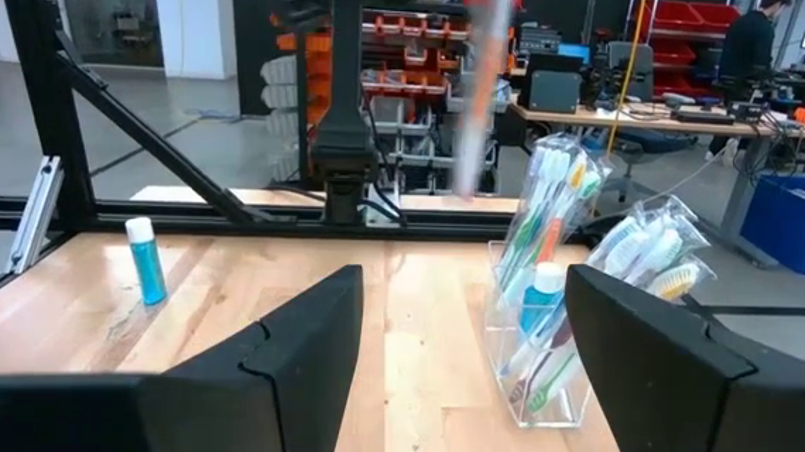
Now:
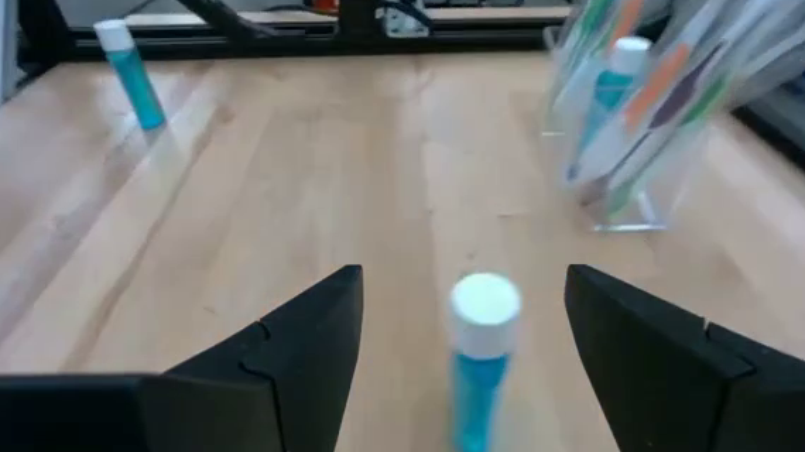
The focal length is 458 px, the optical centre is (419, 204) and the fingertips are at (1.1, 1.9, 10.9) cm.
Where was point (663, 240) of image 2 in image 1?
[577, 438]
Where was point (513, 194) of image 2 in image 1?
[456, 385]
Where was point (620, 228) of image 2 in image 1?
[541, 424]
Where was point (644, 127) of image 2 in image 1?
[547, 347]
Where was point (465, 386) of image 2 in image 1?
out of view
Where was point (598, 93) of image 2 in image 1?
[523, 307]
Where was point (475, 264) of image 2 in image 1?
out of view
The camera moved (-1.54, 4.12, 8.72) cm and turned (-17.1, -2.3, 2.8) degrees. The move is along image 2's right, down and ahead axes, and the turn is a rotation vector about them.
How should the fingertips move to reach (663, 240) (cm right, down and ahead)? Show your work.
Match in image 1: (577, 438)
Lens distortion: small
Without the rotation = (577, 438) rotated by (17.1, 2.3, -2.8) degrees = (589, 279)
Parallax in x = 589 − 663 = -74 px
Pixels from centre = 589 − 419 = 170 px
Depth = (focal length × move right − pixels from centre × move ahead) / parallax = (458 × (-1.54) − 170 × 8.72) / (-74) = (-705.32 − 1482.4) / (-74) = -2187.72 / (-74) = 29.6 cm
Right of the camera = (x − centre x) × depth / focal length = (663 − 419) × 29.6 / 458 = 15.8 cm
Down from the camera = (y − centre y) × depth / focal length = (240 − 204) × 29.6 / 458 = 2.3 cm
From the fingertips = (right, down, depth) − fingertips = (15.8, 2.3, 29.6) − (1.1, 1.9, 10.9) = (14.7, 0.4, 18.7) cm
Would closing now pinch that exact spot? no
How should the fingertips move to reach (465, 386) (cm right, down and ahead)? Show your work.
Match in image 1: out of view, so can't triangulate
Depth ≈ 16.7 cm
Right of the camera = (x − centre x) × depth / focal length = (465 − 419) × 16.7 / 458 = 1.7 cm
Down from the camera = (y − centre y) × depth / focal length = (386 − 204) × 16.7 / 458 = 6.6 cm
From the fingertips = (right, down, depth) − fingertips = (1.7, 6.6, 16.7) − (1.1, 1.9, 10.9) = (0.6, 4.7, 5.8) cm
Would closing now pinch that exact spot? no
